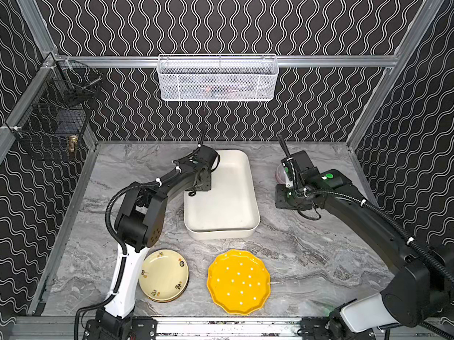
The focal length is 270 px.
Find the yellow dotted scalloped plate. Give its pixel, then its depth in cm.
(241, 272), 85.9 cm
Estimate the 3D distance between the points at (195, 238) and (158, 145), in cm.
48.6
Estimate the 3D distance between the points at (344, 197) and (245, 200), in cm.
51.4
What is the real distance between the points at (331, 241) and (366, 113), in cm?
56.0
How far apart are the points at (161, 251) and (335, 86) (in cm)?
88.4
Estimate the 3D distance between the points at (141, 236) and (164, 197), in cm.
9.6
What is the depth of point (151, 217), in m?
0.583
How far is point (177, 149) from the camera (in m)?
1.211
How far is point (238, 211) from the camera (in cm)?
100.4
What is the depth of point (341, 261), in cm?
89.4
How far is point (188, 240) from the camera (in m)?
0.939
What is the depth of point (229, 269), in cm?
86.2
